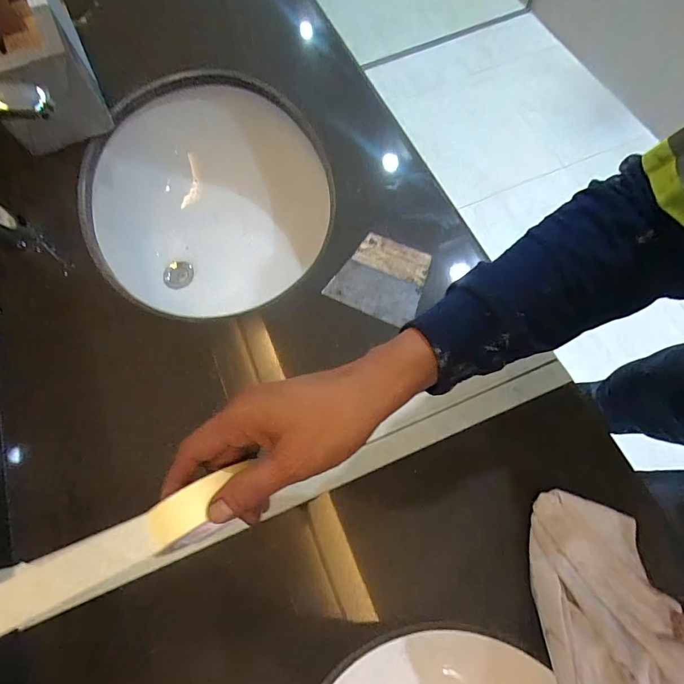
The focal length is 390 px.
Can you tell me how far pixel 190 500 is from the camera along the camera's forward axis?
25.0 cm

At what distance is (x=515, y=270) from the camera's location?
0.276m

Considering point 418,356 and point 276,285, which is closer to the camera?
point 418,356

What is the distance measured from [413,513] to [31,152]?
68.0 cm

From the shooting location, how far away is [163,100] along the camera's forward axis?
64.6 centimetres

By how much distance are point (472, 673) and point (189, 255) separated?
73.9cm

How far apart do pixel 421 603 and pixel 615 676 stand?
14.8 cm

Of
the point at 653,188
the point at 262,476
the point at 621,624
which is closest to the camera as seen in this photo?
the point at 262,476

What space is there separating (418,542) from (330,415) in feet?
0.708

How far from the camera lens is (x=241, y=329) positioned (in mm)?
476

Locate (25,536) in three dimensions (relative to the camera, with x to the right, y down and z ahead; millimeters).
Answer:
(-313, 192, 388)

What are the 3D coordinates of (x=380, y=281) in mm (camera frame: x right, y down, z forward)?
(45, -72, 466)

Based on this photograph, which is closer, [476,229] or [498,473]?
[498,473]

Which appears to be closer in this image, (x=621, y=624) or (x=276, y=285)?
(x=621, y=624)

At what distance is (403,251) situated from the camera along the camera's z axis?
0.478 m

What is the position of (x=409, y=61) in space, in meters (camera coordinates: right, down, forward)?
(0.304, -1.266, 1.775)

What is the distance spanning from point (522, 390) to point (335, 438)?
0.263 metres

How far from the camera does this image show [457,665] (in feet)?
1.517

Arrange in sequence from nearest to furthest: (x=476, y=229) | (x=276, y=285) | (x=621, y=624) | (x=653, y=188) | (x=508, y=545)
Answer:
(x=653, y=188)
(x=621, y=624)
(x=508, y=545)
(x=276, y=285)
(x=476, y=229)

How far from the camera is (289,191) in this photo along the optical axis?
0.870m

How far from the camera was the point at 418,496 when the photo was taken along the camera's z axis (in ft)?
1.265

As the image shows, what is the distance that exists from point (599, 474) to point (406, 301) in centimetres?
25.6

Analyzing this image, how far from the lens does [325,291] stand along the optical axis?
1.529 feet
